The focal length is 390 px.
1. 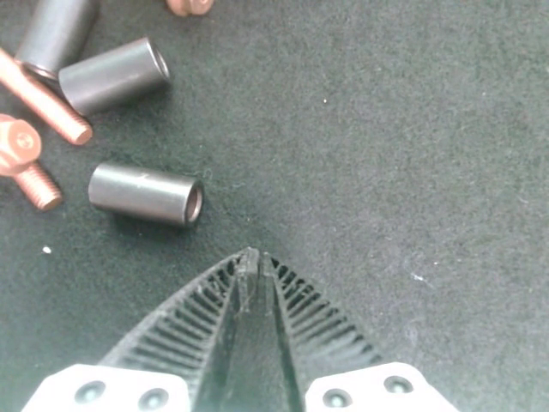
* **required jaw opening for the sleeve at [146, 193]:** 1.8 cm
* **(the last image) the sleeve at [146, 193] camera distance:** 13.4 cm
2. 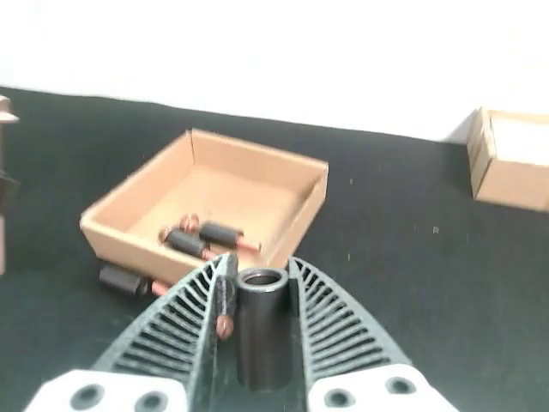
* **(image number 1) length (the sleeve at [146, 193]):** 3.9 cm
